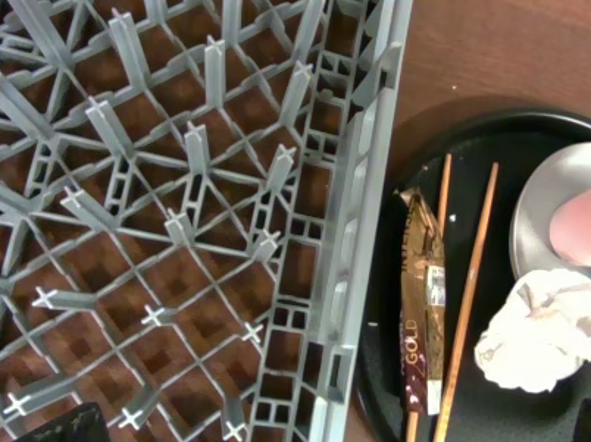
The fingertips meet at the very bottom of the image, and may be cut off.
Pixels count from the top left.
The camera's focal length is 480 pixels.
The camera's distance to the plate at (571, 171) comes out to 16 inches.
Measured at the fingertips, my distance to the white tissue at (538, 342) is 12 inches.
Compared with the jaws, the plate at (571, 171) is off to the right.
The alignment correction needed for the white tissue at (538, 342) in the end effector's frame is 6 inches to the right and 6 inches down.
